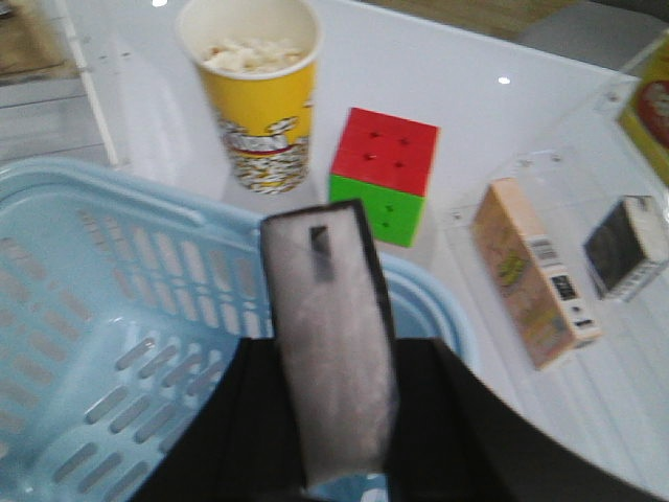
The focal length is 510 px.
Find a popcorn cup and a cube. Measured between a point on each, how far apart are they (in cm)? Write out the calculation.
Popcorn cup: at (251, 94), depth ≈ 40.5 cm
Cube: at (381, 174), depth ≈ 45.3 cm
Gap across the image ≈ 12.0 cm
Depth gap = 45.3 - 40.5 = 4.8 cm
Straight-line distance = sqrt(gap across the image^2 + depth gap^2) = sqrt(12.0^2 + 4.8^2) = 12.9 cm
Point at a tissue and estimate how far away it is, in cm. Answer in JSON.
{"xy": [329, 345], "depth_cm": 9.6}
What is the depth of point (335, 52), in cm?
67.5
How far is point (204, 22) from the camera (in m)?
0.419
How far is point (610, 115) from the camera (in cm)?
43.1
